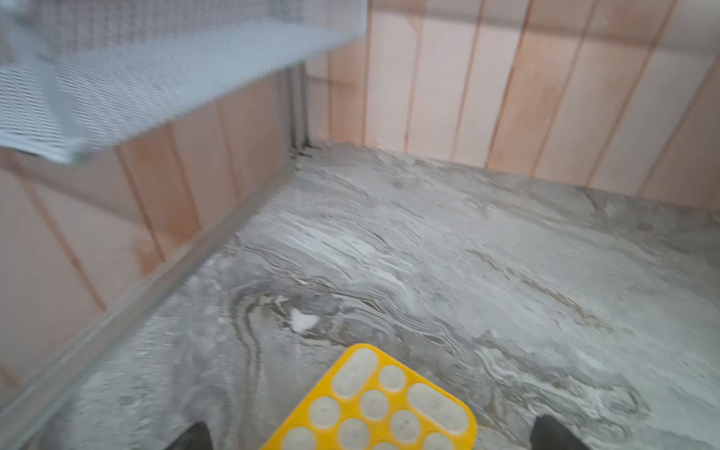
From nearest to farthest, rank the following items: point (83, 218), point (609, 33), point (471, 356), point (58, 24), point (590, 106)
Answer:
point (58, 24)
point (471, 356)
point (83, 218)
point (609, 33)
point (590, 106)

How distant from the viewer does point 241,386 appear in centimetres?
19.3

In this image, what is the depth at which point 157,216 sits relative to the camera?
12.76 inches

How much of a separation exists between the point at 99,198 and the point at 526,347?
341 mm

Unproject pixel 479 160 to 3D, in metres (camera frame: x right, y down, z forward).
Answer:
(0.174, -0.085, 0.472)

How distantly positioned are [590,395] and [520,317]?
0.062m

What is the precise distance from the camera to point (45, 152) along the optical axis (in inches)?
4.70

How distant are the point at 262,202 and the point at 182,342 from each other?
168 mm

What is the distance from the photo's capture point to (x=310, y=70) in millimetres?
491

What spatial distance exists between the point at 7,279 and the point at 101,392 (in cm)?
10.2

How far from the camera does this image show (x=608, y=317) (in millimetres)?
242

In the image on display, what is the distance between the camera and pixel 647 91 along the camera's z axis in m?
0.377

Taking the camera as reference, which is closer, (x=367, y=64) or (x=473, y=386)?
(x=473, y=386)

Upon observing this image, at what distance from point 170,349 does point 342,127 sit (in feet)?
1.259

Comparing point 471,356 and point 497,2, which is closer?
point 471,356

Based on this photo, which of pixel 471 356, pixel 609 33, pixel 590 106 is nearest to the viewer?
pixel 471 356

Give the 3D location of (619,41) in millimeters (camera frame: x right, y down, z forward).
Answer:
(289, -190, 366)

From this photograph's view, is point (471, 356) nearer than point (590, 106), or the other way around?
point (471, 356)

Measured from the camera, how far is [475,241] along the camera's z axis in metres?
0.311

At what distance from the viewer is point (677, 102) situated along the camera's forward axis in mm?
372

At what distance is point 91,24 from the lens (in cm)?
11.6

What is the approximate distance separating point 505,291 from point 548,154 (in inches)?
10.42

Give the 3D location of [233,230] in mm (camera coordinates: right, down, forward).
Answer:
(-119, 6, 315)
